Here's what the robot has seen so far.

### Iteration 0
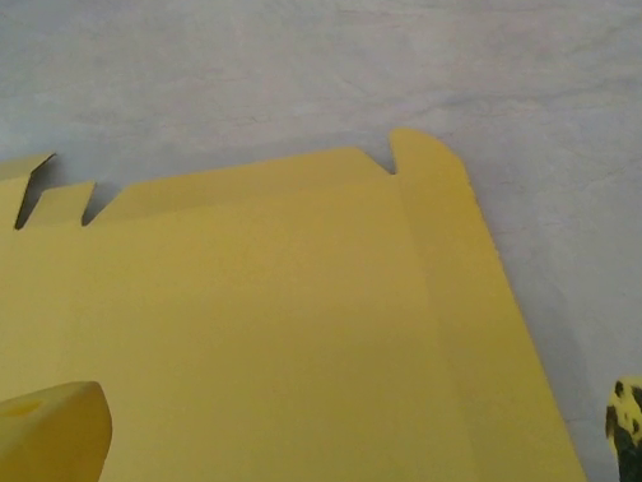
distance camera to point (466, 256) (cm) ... 19.3
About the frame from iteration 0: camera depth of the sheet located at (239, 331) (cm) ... 19.0
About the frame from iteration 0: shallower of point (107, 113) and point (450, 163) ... point (450, 163)

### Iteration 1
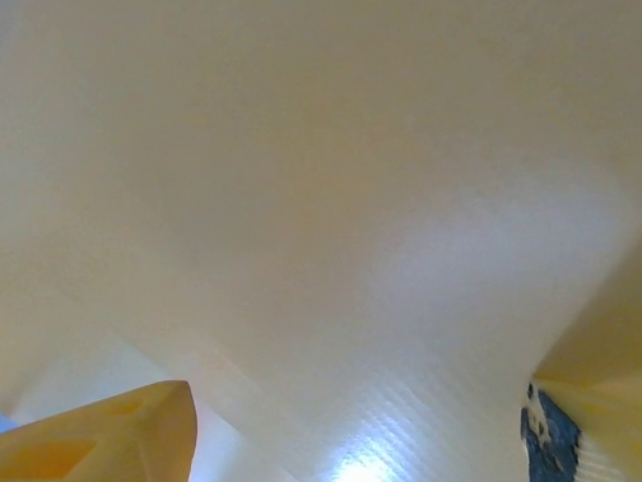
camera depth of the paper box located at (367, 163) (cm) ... 7.7
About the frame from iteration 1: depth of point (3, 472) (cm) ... 6.9
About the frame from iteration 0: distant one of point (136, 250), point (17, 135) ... point (17, 135)
